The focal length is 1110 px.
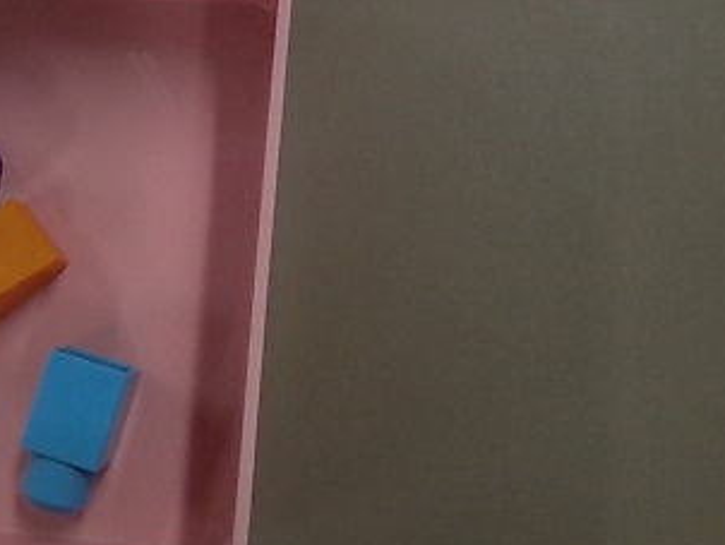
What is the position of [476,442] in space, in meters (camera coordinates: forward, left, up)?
(0.441, -0.043, -0.065)

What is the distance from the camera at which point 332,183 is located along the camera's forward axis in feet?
1.463

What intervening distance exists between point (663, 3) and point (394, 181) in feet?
0.425

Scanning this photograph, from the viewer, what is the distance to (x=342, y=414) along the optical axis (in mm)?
440

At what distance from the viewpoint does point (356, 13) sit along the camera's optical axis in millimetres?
451

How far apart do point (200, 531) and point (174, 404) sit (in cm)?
4.9

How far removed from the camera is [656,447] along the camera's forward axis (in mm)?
444

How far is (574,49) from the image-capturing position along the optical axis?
17.82 inches

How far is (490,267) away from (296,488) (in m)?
0.114

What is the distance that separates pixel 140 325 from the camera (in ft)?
1.440

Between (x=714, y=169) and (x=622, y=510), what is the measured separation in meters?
0.136

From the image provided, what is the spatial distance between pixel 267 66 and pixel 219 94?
0.023 meters

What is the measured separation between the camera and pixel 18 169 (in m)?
0.441

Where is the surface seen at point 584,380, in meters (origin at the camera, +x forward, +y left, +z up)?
(0.444, -0.084, -0.041)

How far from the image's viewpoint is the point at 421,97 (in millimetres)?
449

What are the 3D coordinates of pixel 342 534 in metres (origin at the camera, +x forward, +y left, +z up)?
(0.437, 0.009, -0.099)

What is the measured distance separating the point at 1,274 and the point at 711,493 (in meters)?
0.278

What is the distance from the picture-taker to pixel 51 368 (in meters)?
0.405
